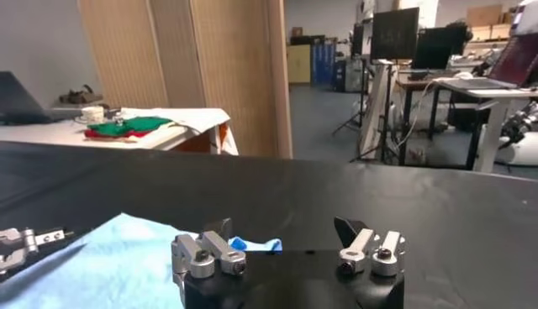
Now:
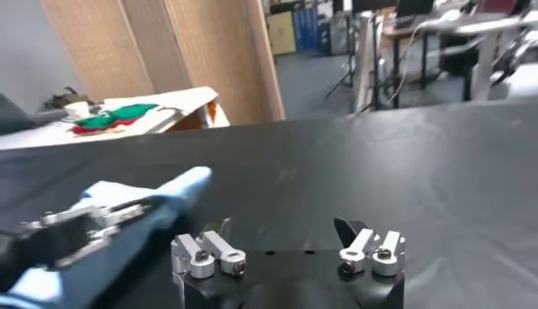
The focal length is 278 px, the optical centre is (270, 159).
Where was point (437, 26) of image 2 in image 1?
[450, 84]
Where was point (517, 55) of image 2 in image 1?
[527, 122]
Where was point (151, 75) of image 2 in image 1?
[168, 87]
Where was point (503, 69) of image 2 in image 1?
[510, 135]
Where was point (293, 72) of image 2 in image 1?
[305, 103]
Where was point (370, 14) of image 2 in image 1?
[386, 62]
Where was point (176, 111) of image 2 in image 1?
[187, 129]
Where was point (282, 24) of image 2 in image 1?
[301, 56]
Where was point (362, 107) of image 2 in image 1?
[369, 148]
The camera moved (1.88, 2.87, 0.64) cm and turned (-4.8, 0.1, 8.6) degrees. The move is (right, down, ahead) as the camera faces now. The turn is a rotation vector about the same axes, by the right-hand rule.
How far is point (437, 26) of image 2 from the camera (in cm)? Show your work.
In image 1: (450, 84)
Lens distortion: small
Corrected for the turn = (450, 84) rotated by (4.8, -0.1, -8.6) degrees = (439, 31)
Disparity in y = 31 - 26 = 5 px, too small to triangulate
Depth ≈ 146.6 cm
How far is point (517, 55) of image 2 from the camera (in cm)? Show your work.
In image 1: (527, 122)
Lens distortion: small
Corrected for the turn = (527, 122) rotated by (4.8, -0.1, -8.6) degrees = (521, 59)
Disparity in x = 521 - 517 = 4 px, too small to triangulate
Depth ≈ 148.9 cm
